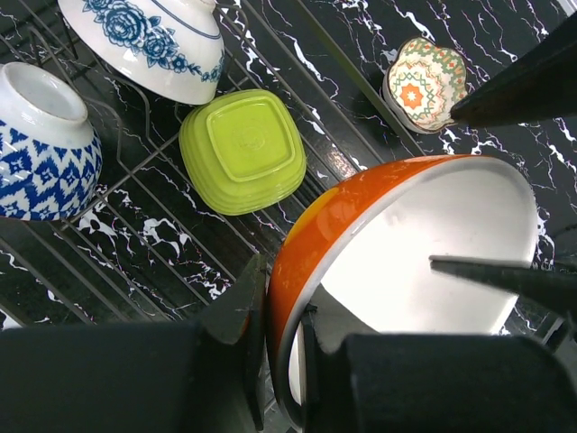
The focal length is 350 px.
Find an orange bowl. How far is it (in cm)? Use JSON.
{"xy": [365, 239], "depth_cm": 16.2}
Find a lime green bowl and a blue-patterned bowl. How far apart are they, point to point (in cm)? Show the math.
Lime green bowl: at (241, 144), depth ≈ 26.8 cm
Blue-patterned bowl: at (50, 152), depth ≈ 20.8 cm
Offset across the image ≈ 10.8 cm
Depth offset = 26.8 - 20.8 = 6.0 cm
Straight-line distance = sqrt(offset across the image^2 + depth offset^2) = sqrt(10.8^2 + 6.0^2) = 12.4 cm
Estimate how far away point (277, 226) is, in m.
0.341
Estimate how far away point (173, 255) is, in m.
0.314
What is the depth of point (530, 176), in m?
0.432
